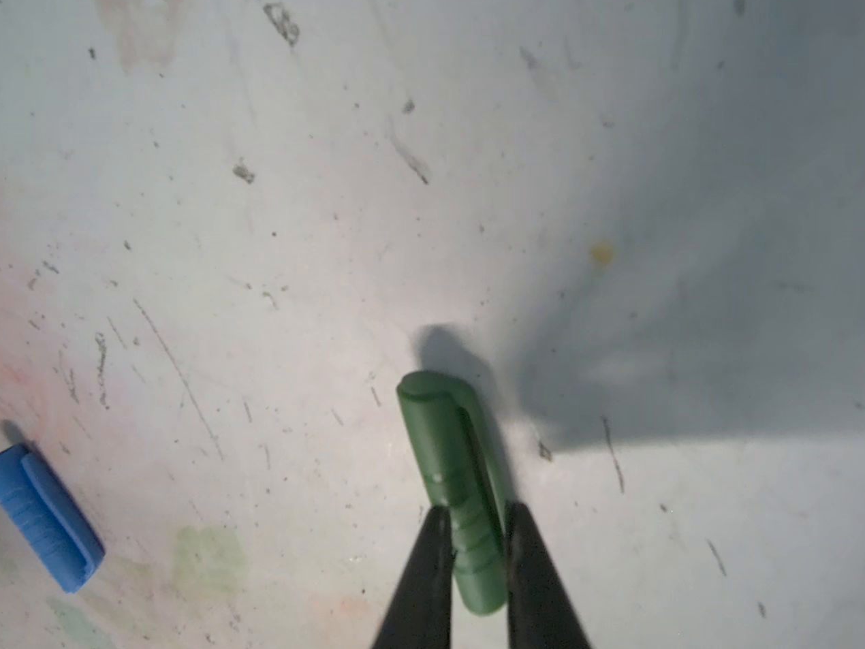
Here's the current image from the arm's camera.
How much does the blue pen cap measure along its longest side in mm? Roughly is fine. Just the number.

56

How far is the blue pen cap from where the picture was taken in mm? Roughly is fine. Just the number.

171

